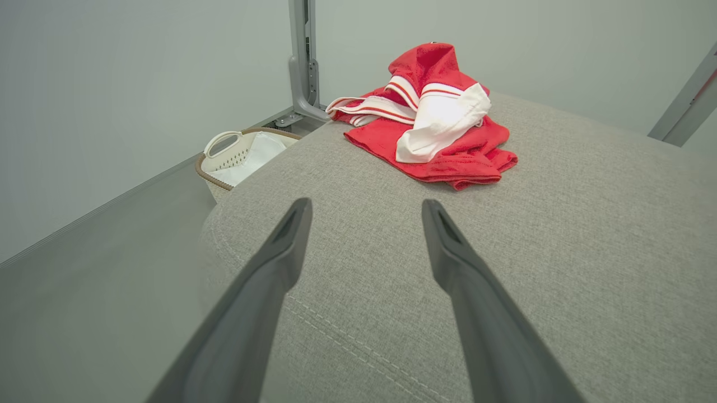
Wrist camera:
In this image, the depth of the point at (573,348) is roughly 16.5 centimetres.
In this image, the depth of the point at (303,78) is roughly 94.4 centimetres.
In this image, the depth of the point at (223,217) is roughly 24.8 centimetres.
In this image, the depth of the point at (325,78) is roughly 95.2 centimetres.
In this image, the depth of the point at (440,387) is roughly 16.0 centimetres.
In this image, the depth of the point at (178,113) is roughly 64.8 centimetres.
